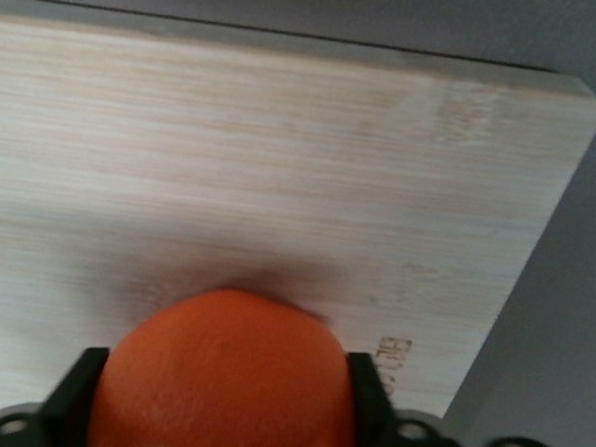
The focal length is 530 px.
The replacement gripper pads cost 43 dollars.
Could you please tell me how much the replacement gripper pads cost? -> 43 dollars
How distant is the wooden cutting board near 163,171 from the orange near 219,405 in millimeters? -> about 57mm
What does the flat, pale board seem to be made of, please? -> It seems to be made of wood or bamboo.
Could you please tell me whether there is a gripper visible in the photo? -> Yes, there is.
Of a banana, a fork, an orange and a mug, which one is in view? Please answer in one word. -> Orange
